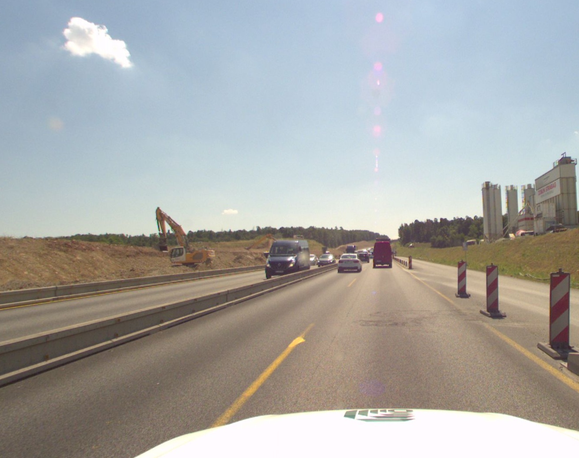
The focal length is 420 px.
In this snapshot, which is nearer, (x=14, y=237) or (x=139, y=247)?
(x=14, y=237)

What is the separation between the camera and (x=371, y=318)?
962 cm

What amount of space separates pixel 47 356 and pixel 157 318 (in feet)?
9.36

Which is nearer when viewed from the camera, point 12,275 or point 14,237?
point 12,275

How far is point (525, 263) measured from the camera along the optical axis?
1230 inches

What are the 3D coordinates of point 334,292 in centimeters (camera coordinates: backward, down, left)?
(-1653, 248, -187)

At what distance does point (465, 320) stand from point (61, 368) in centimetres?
733

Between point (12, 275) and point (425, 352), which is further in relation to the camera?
point (12, 275)

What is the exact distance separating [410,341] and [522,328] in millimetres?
2598

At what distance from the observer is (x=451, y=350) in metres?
5.98

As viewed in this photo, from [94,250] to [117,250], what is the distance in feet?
16.3

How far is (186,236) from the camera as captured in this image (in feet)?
183

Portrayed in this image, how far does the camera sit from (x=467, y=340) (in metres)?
6.68

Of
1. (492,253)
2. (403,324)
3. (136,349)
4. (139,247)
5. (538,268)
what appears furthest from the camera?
(139,247)

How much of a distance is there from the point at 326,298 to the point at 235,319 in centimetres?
478

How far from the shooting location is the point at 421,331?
7.82 m

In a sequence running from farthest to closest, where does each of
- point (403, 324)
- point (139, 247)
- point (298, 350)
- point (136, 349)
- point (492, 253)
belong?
point (139, 247) → point (492, 253) → point (403, 324) → point (136, 349) → point (298, 350)

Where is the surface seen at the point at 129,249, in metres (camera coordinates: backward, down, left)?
(-75.34, 3.40, 25.00)

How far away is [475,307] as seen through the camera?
1071cm

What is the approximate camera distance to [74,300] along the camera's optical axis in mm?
17080

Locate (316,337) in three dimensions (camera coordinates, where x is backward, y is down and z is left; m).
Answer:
(-7.74, 1.97, -0.55)

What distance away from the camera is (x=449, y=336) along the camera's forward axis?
706 cm

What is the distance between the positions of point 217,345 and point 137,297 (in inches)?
432
